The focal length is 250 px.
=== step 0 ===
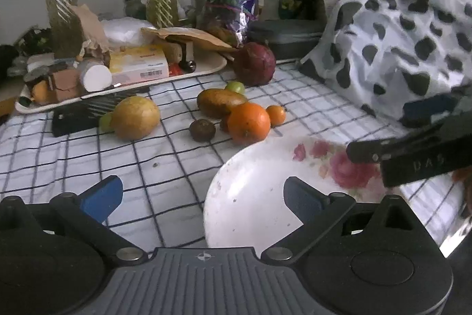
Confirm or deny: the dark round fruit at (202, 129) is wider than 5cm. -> no
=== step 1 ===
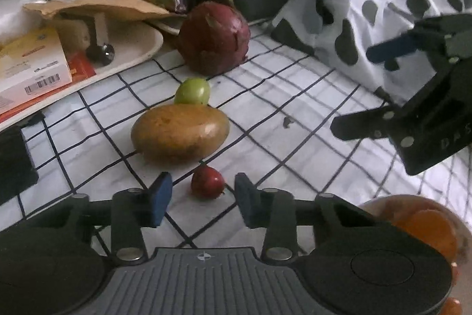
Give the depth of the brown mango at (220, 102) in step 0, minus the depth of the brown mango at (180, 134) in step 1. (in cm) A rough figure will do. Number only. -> 18
